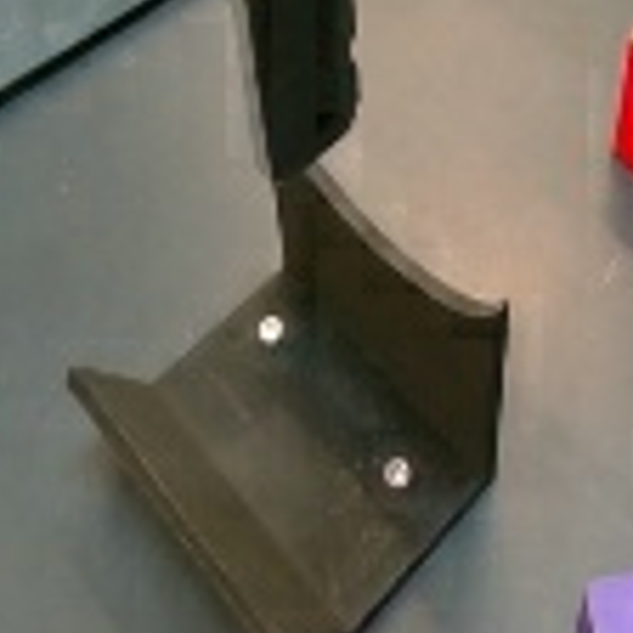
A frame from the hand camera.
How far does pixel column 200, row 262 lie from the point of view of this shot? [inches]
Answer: 16.2
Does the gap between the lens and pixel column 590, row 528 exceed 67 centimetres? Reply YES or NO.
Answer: NO
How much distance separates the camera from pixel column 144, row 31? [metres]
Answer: 0.502
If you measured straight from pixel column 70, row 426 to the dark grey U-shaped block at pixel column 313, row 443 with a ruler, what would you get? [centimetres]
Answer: 10.1
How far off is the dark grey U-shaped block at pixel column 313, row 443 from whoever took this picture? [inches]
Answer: 13.6
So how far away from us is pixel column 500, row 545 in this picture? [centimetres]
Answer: 32.1
